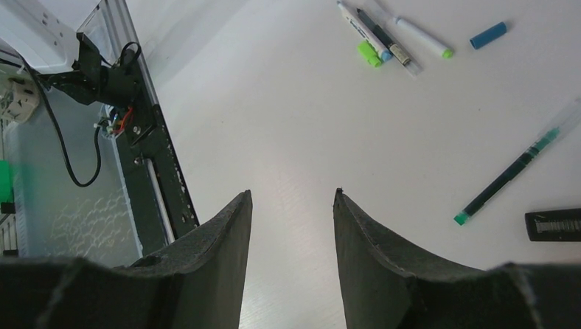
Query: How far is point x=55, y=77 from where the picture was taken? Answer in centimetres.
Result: Around 46.3 cm.
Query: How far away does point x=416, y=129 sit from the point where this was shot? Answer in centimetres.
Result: Around 33.1 cm.
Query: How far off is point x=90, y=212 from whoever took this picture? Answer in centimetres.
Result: Around 59.9 cm.
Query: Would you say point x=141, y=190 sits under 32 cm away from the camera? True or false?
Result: False.
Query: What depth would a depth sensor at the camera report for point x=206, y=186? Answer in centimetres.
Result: Around 46.7 cm.
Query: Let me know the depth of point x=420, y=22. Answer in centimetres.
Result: Around 34.9 cm.
